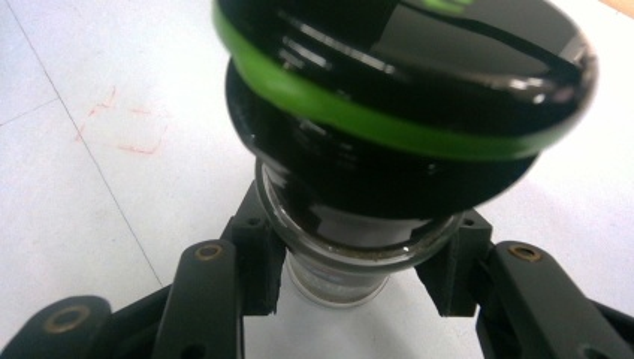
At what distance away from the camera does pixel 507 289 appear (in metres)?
0.061

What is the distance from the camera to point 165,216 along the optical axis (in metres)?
0.141

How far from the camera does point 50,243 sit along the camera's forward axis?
135 millimetres

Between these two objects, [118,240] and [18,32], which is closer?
[118,240]

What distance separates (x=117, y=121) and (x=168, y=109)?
2.5cm

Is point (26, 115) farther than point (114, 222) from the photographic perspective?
Yes

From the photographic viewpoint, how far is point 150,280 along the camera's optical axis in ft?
0.421

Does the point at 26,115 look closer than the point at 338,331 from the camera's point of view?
No

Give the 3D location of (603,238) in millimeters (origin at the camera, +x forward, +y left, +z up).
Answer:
(138, -122, -25)

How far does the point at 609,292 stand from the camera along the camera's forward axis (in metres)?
0.127

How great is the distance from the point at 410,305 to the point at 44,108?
0.201 meters

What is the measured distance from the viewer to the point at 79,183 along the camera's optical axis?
14.8cm

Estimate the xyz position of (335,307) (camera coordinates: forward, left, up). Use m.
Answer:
(0.124, -0.007, -0.049)

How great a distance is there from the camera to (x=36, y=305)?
0.124 meters

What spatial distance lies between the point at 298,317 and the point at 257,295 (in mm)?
55

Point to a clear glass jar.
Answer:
(340, 272)

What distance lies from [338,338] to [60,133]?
0.163 metres

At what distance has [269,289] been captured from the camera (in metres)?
0.075
